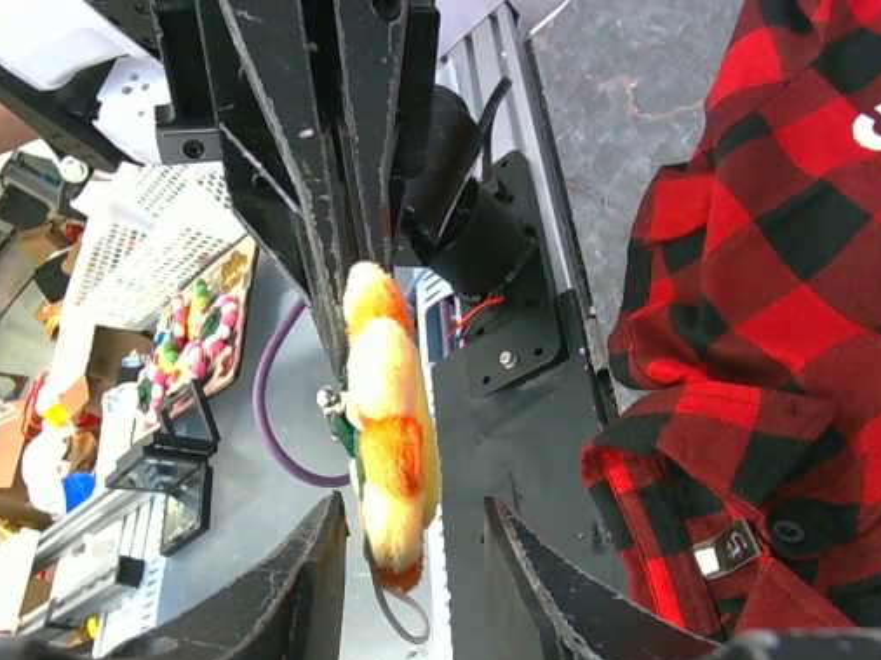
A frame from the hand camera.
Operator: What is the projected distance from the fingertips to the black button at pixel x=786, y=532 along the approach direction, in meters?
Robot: 0.057 m
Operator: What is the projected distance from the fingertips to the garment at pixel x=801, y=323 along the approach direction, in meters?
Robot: 0.145 m
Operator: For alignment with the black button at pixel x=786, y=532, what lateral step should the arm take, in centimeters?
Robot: right 14.4 cm
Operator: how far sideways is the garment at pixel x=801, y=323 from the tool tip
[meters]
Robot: right 0.170 m
